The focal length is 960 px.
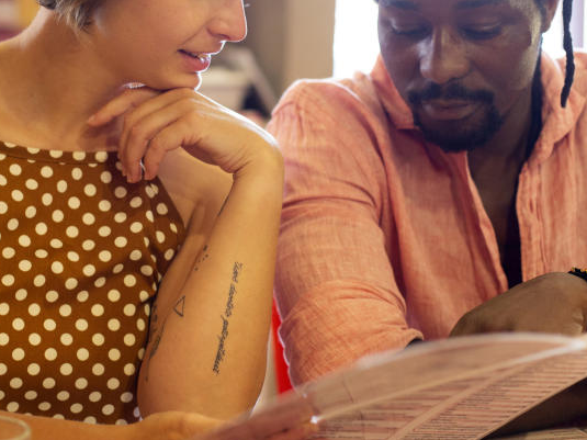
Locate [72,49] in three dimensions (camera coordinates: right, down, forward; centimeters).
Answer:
(-24, -19, 105)

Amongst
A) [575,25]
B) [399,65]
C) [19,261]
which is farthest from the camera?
[575,25]

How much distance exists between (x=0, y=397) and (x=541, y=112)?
0.79m

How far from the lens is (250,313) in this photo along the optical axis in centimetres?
98

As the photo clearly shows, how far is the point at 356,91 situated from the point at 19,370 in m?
0.59

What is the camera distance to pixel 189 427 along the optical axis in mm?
750

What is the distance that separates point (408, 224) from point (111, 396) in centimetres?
44

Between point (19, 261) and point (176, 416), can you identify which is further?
point (19, 261)

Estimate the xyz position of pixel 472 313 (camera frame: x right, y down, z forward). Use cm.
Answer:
(17, 9, 94)

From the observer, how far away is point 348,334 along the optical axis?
1.04 metres

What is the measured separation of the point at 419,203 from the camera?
127 centimetres

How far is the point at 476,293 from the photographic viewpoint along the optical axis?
4.15 ft

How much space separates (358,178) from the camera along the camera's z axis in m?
1.22

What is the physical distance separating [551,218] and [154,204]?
1.73 feet

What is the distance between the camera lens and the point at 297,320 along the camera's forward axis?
1077 millimetres

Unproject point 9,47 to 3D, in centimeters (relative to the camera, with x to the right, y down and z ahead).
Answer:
(-32, -20, 107)

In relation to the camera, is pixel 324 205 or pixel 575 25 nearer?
pixel 324 205

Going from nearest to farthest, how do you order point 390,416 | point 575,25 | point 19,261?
point 390,416
point 19,261
point 575,25

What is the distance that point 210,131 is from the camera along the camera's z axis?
3.42ft

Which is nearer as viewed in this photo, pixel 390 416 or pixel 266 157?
pixel 390 416

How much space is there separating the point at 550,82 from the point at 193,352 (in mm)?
657

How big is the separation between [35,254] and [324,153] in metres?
0.39

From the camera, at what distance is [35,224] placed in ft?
3.39
